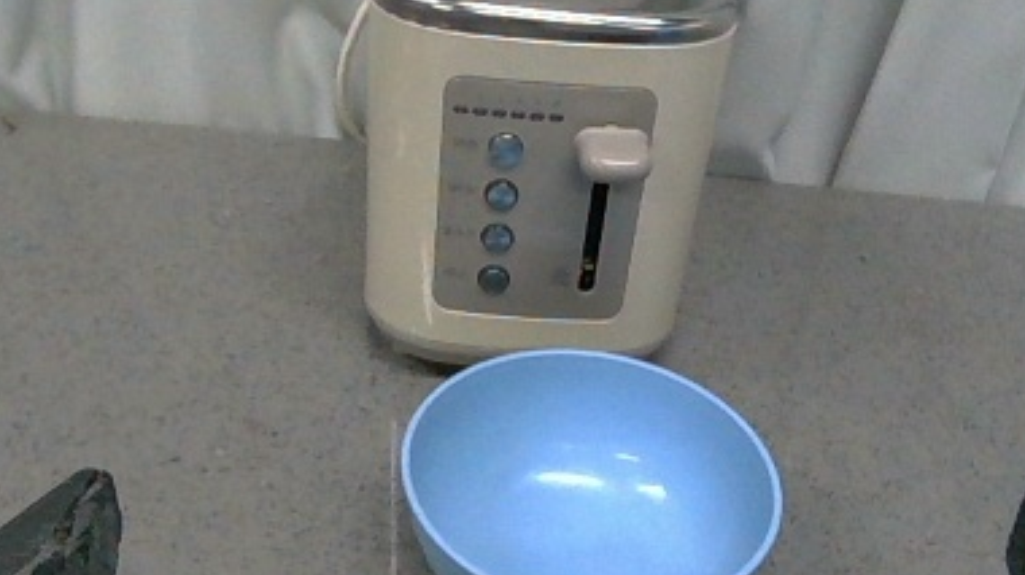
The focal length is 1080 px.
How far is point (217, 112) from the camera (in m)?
0.727
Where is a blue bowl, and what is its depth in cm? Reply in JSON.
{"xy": [592, 492], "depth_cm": 43.9}
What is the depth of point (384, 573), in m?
0.406
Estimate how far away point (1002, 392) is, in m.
0.530
